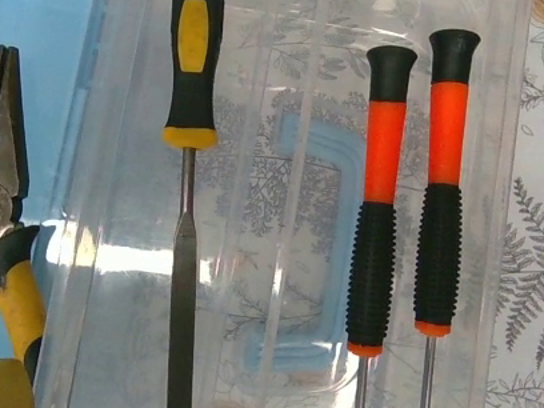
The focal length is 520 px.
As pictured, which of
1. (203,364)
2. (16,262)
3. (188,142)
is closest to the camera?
(188,142)

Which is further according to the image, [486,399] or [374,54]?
[486,399]

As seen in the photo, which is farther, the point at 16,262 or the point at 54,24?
the point at 54,24

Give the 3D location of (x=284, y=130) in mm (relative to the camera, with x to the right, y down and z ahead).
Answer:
(7, -40, 279)

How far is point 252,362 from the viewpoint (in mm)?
272

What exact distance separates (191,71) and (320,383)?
18.4 centimetres

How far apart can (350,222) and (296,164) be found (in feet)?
0.14

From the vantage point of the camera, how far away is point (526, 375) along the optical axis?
277 mm

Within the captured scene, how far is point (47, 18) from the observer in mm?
275

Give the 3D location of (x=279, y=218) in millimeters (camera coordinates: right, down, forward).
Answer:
(4, 7, 277)

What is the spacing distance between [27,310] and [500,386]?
23.5 centimetres

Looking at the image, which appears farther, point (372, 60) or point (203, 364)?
point (203, 364)

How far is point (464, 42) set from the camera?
15.8cm

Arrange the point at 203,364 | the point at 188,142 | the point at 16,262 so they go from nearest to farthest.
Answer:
1. the point at 188,142
2. the point at 16,262
3. the point at 203,364

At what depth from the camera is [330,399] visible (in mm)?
272

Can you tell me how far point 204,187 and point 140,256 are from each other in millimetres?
49

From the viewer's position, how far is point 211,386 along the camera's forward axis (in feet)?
0.89

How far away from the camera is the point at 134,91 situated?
276mm

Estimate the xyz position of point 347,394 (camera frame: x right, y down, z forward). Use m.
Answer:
(0.039, 0.098, 0.273)

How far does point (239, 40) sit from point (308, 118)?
5.6 centimetres

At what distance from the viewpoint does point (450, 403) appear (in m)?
0.27

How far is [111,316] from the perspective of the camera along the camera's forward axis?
0.885 ft

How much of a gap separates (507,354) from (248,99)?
194mm
